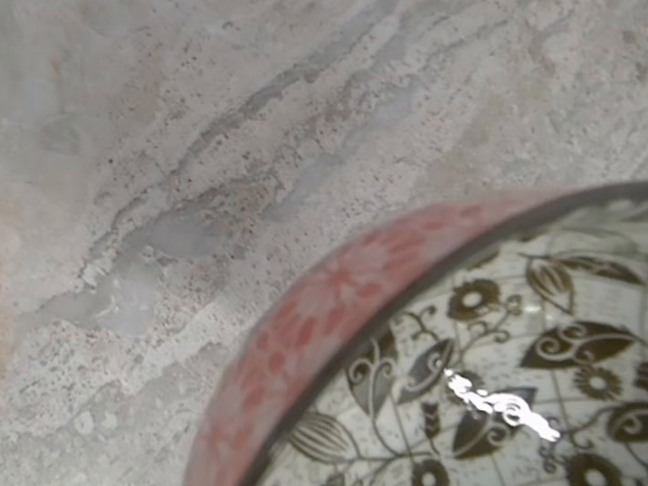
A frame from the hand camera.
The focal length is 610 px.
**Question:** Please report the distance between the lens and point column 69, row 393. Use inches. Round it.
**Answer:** 7 inches

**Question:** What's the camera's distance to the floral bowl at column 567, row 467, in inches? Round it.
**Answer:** 6 inches

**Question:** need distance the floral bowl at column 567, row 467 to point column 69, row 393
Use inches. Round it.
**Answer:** 5 inches

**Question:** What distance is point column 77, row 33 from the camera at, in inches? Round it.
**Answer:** 6 inches

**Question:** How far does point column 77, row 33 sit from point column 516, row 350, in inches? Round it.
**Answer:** 5 inches

